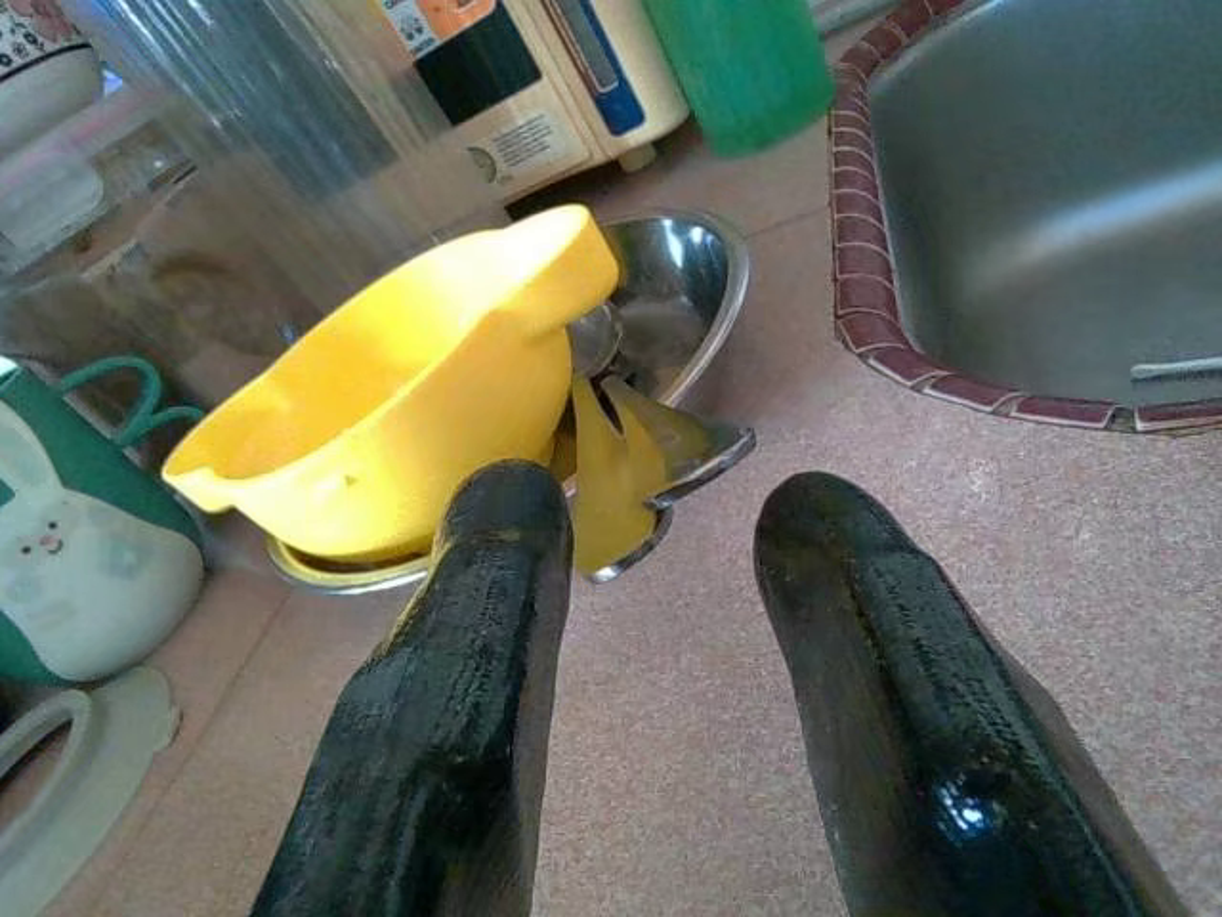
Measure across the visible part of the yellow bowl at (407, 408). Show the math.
True size ≈ 11.1 cm
Edges: (254, 520), (614, 259)
Size in the image = √((614 − 254)² + (520 − 259)²) = 445 px
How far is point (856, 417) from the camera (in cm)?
17.7
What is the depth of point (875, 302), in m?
0.212
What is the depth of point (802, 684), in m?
0.082
